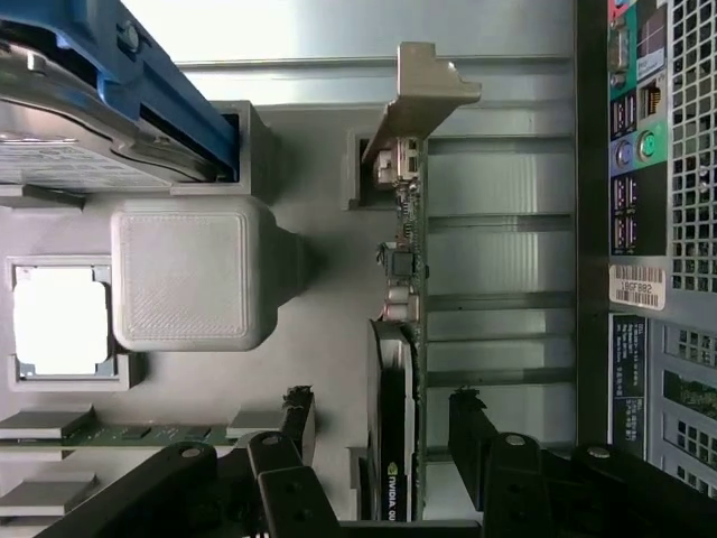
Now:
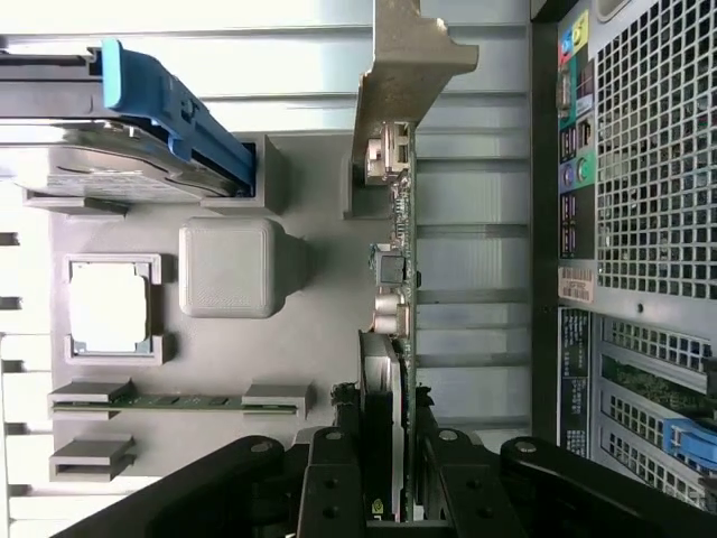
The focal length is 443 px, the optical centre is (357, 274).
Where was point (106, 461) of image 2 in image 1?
[60, 510]
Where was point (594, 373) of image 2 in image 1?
[653, 392]
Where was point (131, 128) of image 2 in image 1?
[28, 53]
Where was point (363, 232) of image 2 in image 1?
[371, 227]
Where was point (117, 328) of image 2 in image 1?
[73, 346]
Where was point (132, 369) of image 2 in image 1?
[93, 395]
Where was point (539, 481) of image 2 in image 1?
on the gripper
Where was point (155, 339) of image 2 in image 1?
[120, 358]
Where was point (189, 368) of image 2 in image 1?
[163, 392]
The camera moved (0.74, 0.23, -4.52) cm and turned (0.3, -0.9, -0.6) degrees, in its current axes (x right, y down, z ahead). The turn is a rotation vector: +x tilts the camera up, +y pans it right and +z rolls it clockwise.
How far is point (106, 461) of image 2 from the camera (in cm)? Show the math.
Match in image 1: (60, 510)
Lens distortion: small
With the camera's turn undone = (60, 510) rotated by (-0.3, 0.9, 0.6) degrees = (67, 507)
Parallax in y = 507 − 461 = 46 px
Pixels from centre = 507 − 274 = 233 px
Depth = (focal length × move down − pixels from centre × move ahead) ÷ parallax = (443 × 0.23 − 233 × (-4.52)) ÷ 46 = (101.89 − (-1053.16)) ÷ 46 = 1155.05 ÷ 46 = 25.1 cm
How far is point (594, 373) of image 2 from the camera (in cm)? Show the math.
Match in image 1: (653, 392)
Lens distortion: small
With the camera's turn undone = (653, 392) rotated by (-0.3, 0.9, 0.6) degrees = (662, 399)
Parallax in x = 662 − 594 = 68 px
Pixels from centre = 662 − 357 = 305 px
Depth = (focal length × move right − pixels from centre × move ahead) ÷ parallax = (443 × 0.74 − 305 × (-4.52)) ÷ 68 = (327.82 − (-1378.6)) ÷ 68 = 1706.42 ÷ 68 = 25.1 cm
